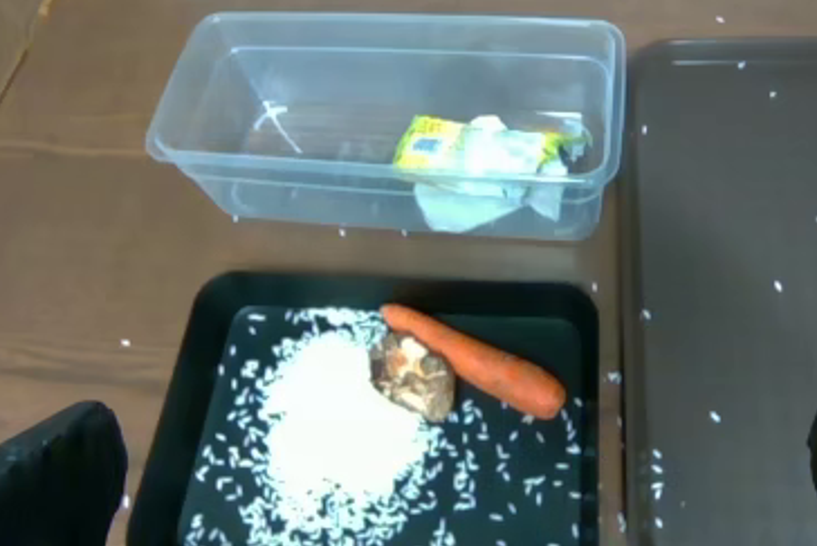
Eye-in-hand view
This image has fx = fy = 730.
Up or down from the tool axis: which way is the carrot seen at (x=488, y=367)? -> down
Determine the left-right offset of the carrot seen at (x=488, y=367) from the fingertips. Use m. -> 0.011 m to the right
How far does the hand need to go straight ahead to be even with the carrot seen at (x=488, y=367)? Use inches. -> 11.3 in
